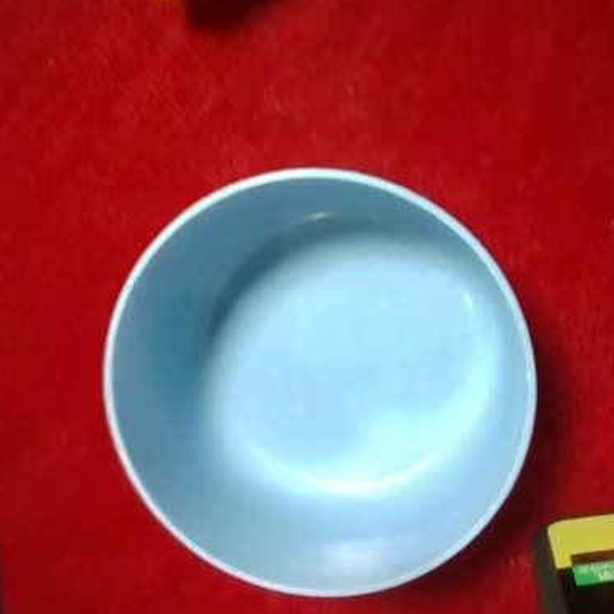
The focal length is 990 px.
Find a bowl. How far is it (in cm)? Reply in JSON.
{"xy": [321, 381], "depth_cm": 30.3}
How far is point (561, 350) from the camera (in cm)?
29.7
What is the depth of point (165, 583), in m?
0.33
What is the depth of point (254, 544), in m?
0.28
